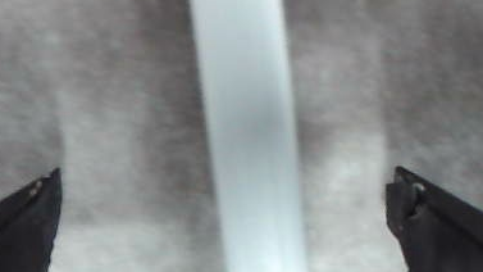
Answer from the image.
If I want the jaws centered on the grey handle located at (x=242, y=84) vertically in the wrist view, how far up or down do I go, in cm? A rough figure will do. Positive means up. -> 3
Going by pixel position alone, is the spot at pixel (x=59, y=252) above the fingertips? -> no
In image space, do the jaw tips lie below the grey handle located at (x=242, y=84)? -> yes
